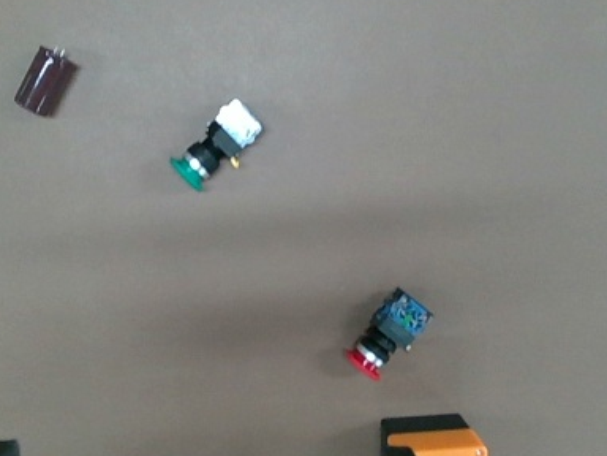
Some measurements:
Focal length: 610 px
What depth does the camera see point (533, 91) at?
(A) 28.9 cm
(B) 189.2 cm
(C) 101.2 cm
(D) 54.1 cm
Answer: (D)
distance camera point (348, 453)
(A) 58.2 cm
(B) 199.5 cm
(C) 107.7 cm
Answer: (A)
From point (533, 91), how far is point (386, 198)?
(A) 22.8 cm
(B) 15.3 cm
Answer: (B)
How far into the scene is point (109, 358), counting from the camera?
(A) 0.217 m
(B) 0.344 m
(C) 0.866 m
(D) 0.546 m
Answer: (D)
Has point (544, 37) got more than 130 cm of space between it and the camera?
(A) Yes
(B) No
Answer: (B)
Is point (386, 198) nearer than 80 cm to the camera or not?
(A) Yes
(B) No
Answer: (A)
